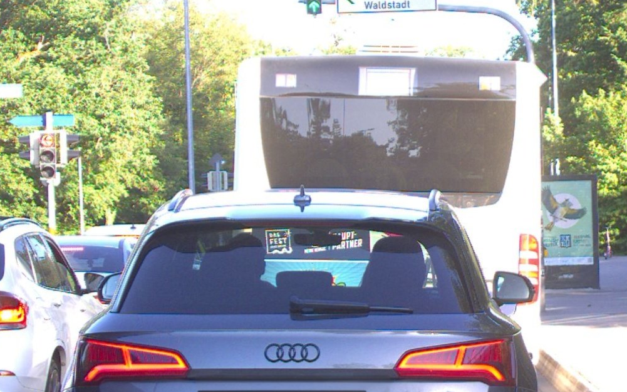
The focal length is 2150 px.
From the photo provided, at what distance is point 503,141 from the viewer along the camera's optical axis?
1719 cm

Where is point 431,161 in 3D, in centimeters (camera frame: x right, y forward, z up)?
(95, 1722, 27)

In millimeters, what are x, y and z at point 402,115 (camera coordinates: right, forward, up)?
(714, 17216, 640)

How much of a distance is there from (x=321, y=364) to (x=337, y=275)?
330 mm

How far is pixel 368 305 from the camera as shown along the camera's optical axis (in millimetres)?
7787

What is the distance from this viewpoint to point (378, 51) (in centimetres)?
1772

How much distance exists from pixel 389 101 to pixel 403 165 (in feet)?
1.69

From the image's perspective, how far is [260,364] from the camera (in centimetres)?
768

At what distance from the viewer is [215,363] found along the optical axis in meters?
7.67

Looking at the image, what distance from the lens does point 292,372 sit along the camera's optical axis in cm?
768

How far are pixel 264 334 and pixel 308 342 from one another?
0.59 feet

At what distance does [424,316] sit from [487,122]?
9417 millimetres

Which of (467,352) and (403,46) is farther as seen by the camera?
(403,46)

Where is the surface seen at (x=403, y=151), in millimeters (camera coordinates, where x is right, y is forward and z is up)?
(719, 17189, 353)

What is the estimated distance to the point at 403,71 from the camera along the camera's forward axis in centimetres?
1726

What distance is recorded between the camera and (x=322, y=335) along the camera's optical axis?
770cm

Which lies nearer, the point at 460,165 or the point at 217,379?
the point at 217,379

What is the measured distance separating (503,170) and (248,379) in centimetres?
973

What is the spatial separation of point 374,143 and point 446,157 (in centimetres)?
58

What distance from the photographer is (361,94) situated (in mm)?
17225

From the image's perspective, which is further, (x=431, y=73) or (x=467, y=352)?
(x=431, y=73)
